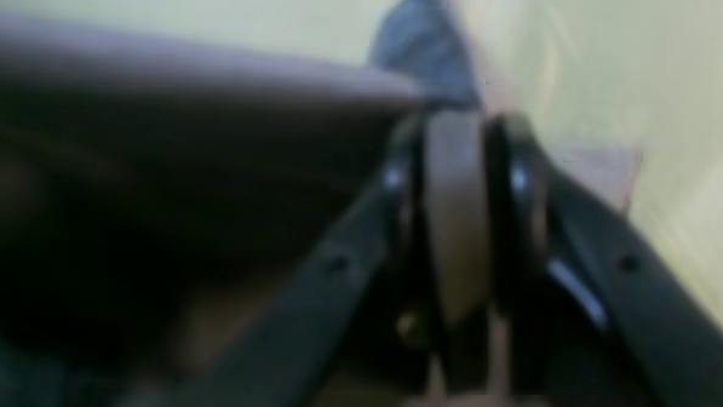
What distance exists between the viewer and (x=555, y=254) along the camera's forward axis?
86 millimetres

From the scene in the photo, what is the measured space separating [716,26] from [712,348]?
0.26 meters

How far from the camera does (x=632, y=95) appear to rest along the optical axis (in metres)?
0.26

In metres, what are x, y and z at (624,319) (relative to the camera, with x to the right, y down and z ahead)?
(0.029, 0.013, 0.068)

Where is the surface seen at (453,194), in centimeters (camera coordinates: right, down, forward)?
(1.3, -0.1, 9.4)

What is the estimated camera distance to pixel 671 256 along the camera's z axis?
0.23 metres

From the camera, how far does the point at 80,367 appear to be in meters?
0.21

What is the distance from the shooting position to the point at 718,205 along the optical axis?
23.7 centimetres

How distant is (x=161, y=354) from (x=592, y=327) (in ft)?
0.55

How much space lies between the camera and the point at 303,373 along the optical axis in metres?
0.07

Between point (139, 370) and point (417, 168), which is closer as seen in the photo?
point (417, 168)

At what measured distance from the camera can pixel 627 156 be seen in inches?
9.68

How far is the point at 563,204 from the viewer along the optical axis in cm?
9.0

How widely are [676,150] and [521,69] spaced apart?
7.0 cm

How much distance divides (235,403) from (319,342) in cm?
1.1
